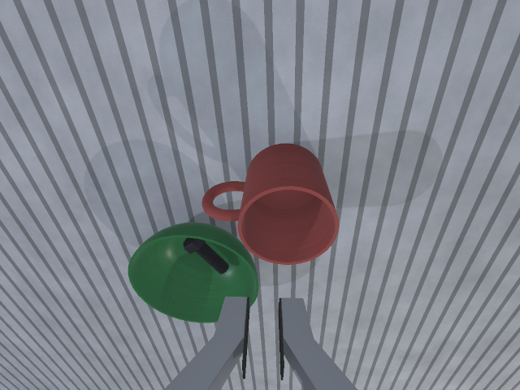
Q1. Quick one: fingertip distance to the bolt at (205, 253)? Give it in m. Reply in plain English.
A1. The distance separating the bolt at (205, 253) from the fingertips is 0.21m.

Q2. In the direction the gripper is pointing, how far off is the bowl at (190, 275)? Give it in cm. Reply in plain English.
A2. For the fingertips to be even with the bowl at (190, 275), the arm must advance 17cm.

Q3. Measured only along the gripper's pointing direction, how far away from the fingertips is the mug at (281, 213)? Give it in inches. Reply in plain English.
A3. The mug at (281, 213) lies ahead of the gripper tips, along the gripper axis, by 7in.

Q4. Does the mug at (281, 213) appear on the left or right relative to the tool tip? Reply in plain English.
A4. From the hand's current position, the mug at (281, 213) is to the right.

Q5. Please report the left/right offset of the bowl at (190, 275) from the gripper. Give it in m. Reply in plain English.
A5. Taken left-right from the claw, the bowl at (190, 275) is located 0.10m to the left.

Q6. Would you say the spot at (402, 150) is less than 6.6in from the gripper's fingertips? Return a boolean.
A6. false

